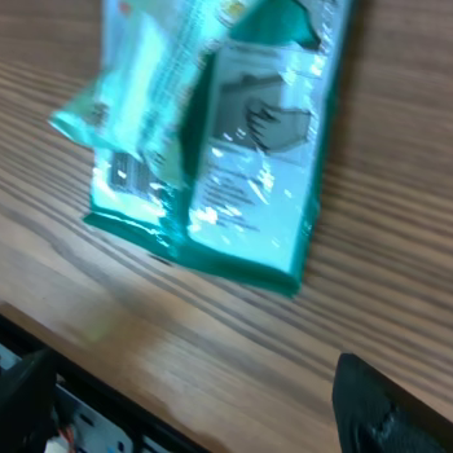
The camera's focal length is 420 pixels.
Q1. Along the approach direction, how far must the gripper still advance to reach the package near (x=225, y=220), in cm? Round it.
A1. 13

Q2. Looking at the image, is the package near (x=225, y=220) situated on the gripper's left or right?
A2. right

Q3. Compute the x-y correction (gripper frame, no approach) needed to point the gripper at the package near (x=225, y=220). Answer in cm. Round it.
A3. right 2, down 2

